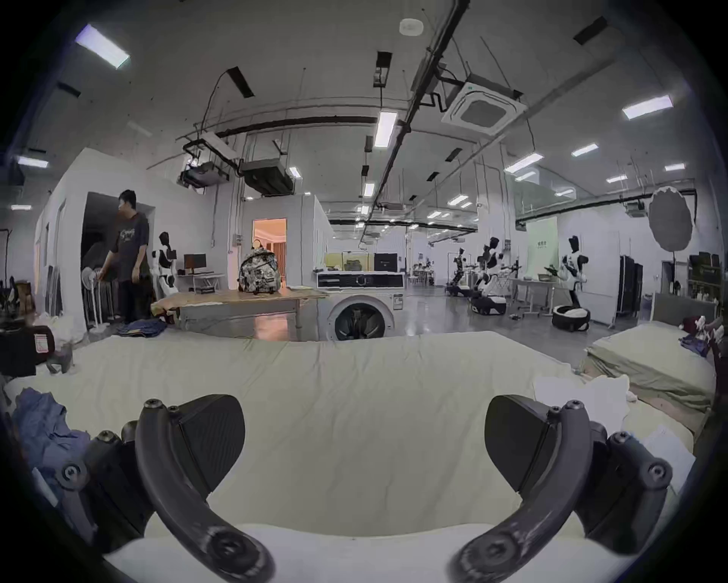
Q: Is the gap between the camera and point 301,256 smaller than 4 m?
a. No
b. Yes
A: a
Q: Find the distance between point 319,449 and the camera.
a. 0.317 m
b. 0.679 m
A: a
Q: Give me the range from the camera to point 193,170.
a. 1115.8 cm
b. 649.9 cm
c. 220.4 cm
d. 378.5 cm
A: d
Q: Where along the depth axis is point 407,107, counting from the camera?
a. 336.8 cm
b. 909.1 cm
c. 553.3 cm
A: a
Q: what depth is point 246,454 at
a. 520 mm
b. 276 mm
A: b
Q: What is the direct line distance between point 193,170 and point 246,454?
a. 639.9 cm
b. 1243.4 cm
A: a
